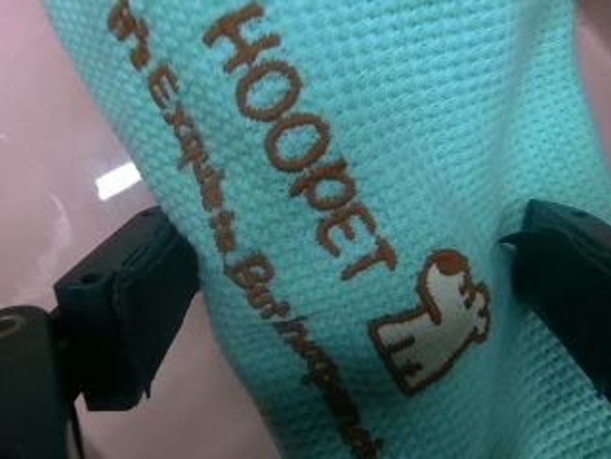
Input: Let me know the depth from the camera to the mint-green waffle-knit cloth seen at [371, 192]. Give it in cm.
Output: Roughly 7.0 centimeters.
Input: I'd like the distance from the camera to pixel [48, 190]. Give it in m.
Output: Pixel [48, 190] sits about 0.121 meters away.
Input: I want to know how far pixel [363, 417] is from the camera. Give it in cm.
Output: It's about 7.6 centimeters away.
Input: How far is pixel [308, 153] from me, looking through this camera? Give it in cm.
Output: It's 6.8 centimeters away.
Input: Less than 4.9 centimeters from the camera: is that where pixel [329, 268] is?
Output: nope
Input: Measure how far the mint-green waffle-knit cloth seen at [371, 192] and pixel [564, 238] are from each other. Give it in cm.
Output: approx 3.8 centimeters
